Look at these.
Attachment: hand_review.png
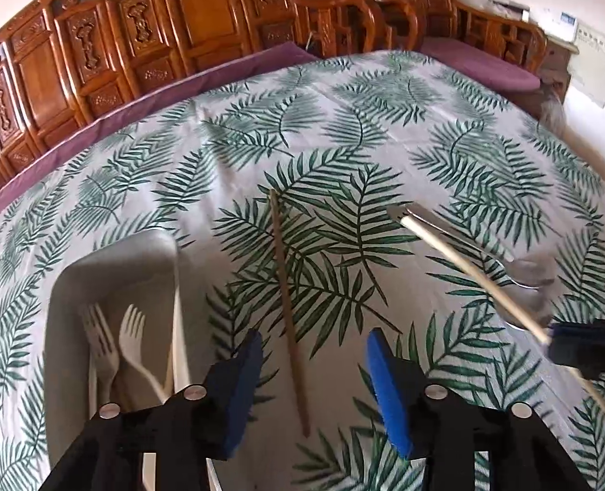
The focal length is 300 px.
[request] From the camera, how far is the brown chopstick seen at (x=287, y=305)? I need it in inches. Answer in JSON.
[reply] {"answer_in": 8.0}
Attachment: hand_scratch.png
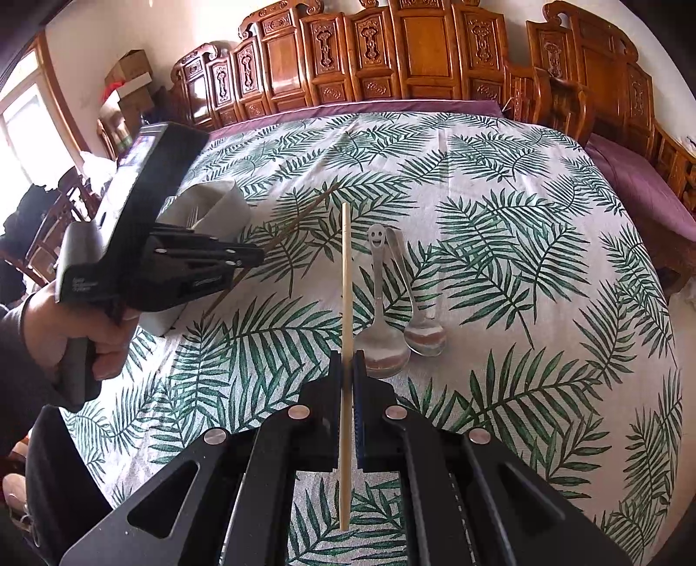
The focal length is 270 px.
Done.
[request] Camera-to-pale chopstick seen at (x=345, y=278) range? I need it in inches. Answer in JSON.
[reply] {"answer_in": 6.0}
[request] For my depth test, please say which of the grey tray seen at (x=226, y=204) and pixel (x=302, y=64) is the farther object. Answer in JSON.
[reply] {"answer": "pixel (x=302, y=64)"}
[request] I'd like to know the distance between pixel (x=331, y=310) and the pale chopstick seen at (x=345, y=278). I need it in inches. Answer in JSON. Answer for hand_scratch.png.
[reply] {"answer_in": 2.7}
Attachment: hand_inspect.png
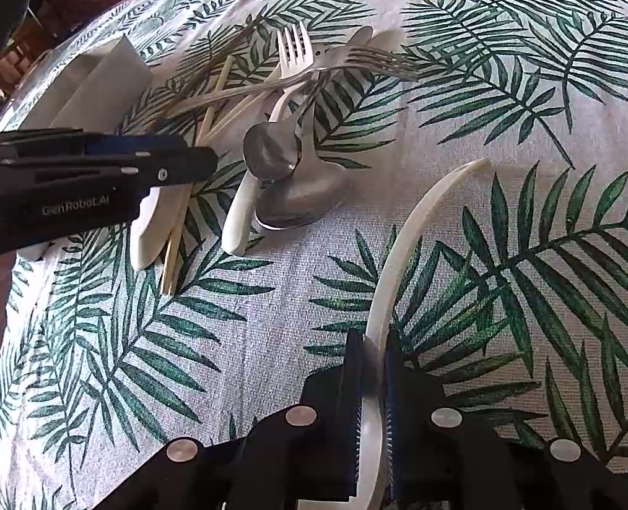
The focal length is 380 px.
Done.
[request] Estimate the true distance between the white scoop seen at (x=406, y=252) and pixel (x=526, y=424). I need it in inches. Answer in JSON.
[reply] {"answer_in": 2.9}
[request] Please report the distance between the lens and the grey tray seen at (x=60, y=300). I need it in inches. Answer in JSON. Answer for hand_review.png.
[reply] {"answer_in": 6.7}
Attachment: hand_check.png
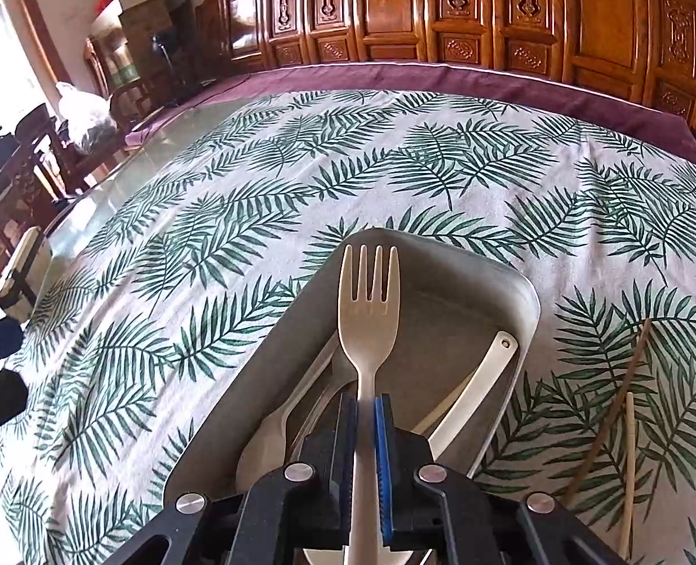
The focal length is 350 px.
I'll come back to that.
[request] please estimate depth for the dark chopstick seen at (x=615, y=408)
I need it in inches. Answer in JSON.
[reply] {"answer_in": 6.1}
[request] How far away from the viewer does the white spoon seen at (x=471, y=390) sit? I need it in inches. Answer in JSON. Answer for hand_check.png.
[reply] {"answer_in": 6.6}
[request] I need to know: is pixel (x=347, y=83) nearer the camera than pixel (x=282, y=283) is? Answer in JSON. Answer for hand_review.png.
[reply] {"answer": false}
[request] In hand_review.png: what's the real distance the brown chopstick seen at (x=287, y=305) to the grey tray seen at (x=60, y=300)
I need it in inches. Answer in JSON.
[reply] {"answer_in": 7.1}
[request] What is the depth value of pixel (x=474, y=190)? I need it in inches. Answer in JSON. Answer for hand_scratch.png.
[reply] {"answer_in": 10.9}
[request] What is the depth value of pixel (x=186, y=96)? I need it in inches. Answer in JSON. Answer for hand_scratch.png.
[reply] {"answer_in": 47.8}
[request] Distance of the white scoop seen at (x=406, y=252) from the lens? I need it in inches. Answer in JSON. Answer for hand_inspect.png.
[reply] {"answer_in": 5.4}
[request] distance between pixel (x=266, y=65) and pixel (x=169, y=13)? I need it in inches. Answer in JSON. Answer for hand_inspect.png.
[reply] {"answer_in": 12.4}
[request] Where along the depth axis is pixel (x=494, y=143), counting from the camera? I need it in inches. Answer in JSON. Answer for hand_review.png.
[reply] {"answer_in": 11.9}
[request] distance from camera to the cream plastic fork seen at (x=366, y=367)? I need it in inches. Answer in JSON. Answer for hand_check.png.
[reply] {"answer_in": 5.1}
